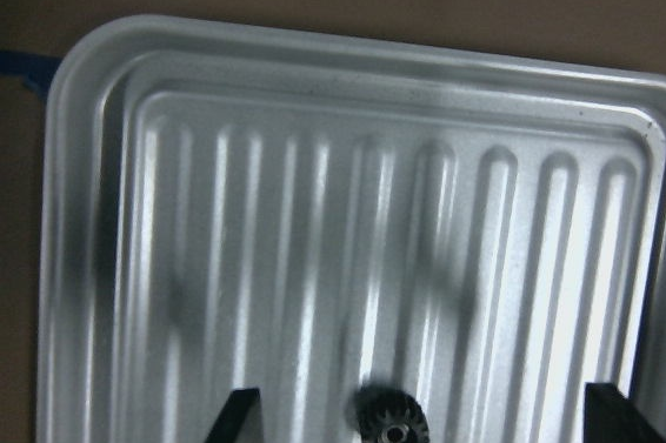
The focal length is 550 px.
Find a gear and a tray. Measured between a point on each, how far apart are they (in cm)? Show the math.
Gear: pixel (393, 425), depth ≈ 17.3 cm
Tray: pixel (307, 217), depth ≈ 17.1 cm
Difference in the image plane ≈ 7.1 cm
Depth difference = 17.3 - 17.1 = 0.2 cm
Total distance = sqrt(difference in the image plane^2 + depth difference^2) = sqrt(7.1^2 + 0.2^2) = 7.1 cm
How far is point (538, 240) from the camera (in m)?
0.181
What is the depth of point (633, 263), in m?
0.187
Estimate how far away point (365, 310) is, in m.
0.177
